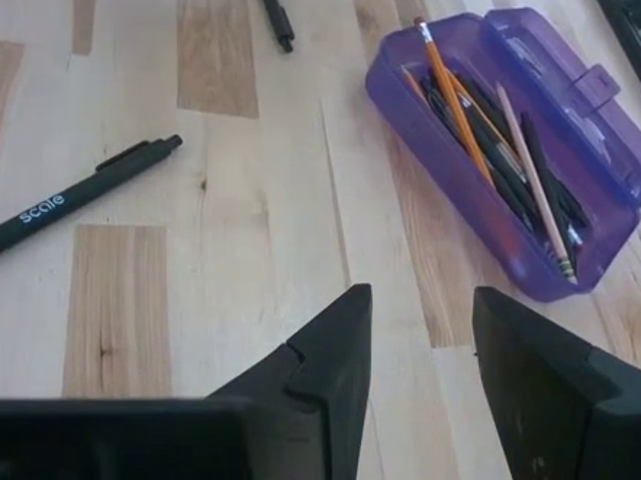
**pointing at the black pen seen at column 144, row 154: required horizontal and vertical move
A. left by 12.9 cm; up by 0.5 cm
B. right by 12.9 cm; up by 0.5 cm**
A

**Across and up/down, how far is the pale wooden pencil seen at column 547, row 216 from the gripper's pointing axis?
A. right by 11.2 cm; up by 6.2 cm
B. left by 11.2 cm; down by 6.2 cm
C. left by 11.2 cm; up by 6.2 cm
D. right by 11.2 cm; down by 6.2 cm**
D

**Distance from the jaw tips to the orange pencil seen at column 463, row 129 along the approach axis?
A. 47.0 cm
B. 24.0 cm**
B

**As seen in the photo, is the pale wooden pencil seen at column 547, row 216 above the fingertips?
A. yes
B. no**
A

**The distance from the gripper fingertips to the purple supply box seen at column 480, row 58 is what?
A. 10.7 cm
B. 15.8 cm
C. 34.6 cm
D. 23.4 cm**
C

